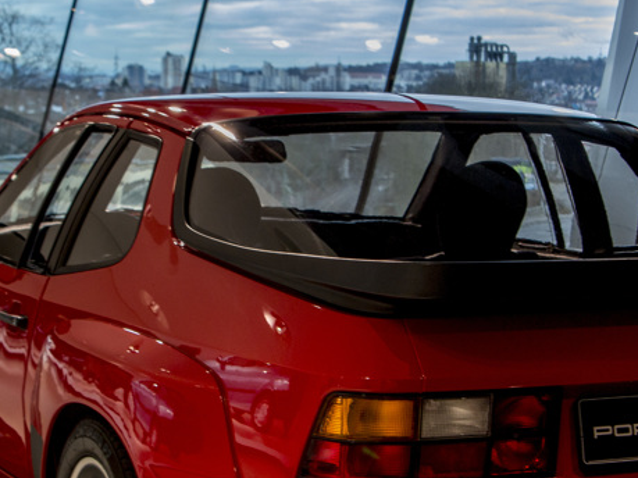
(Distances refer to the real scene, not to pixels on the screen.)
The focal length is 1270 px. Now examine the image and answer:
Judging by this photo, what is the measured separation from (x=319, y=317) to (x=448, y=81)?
641 centimetres

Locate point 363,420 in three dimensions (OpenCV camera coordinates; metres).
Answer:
(0.08, 0.34, 2.33)

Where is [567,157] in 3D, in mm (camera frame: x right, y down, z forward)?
(688, -224, 3525)

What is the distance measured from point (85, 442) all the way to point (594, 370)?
4.02ft

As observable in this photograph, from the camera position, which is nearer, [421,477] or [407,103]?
[421,477]

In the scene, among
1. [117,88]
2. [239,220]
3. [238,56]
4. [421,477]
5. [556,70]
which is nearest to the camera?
[421,477]

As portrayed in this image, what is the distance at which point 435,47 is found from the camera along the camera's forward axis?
877 cm

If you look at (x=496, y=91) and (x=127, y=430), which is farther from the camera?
(x=496, y=91)

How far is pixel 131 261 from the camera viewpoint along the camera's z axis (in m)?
3.01

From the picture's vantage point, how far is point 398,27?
9.18m

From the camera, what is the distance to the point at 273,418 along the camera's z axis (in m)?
2.42

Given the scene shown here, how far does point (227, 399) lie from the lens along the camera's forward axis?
2520 millimetres

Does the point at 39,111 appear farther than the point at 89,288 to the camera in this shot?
Yes

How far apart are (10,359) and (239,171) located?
2.89 ft

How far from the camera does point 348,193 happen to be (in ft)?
29.4

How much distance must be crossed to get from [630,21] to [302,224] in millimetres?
4623

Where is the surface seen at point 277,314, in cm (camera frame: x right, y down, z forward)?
(-8, 15, 249)

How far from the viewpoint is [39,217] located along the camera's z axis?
11.8 ft

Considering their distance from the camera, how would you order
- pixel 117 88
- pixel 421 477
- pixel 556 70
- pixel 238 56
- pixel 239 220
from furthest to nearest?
pixel 117 88, pixel 238 56, pixel 556 70, pixel 239 220, pixel 421 477

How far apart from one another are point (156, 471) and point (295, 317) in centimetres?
49

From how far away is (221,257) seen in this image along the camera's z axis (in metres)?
2.70

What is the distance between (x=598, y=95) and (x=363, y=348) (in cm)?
526

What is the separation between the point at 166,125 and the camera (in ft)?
10.6
